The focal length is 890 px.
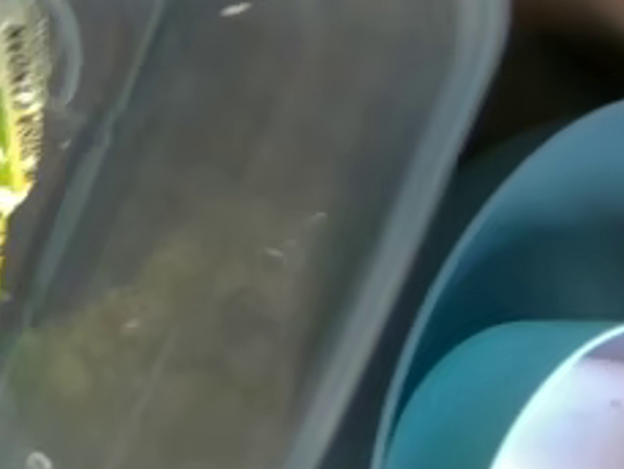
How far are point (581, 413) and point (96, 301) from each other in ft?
0.441

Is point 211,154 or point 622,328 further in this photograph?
point 622,328

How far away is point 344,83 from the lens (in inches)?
10.01

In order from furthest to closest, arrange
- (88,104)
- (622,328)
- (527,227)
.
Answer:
1. (527,227)
2. (622,328)
3. (88,104)

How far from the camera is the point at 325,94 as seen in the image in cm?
25.1

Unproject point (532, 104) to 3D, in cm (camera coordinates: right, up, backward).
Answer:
(6.9, 4.2, -30.8)

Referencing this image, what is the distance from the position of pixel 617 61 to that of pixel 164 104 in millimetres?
182

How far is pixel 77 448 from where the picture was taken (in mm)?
217

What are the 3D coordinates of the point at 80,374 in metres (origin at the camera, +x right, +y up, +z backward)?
(-0.057, -0.035, -0.214)

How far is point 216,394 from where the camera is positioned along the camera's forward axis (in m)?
0.240

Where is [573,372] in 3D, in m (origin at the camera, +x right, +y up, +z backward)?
(0.071, -0.038, -0.270)

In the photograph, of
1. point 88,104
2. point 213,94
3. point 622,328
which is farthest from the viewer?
point 622,328

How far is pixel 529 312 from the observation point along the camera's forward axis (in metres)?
0.318

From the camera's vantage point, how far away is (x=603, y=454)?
0.813 ft

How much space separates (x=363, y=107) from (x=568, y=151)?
58 mm

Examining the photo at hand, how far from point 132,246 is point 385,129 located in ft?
0.288

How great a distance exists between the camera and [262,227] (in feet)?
0.797

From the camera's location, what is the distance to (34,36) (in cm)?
15.9

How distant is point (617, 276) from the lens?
1.100 feet

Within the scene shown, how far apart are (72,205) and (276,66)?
69mm

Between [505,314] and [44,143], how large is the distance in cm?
17.4

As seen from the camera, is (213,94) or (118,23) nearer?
(118,23)
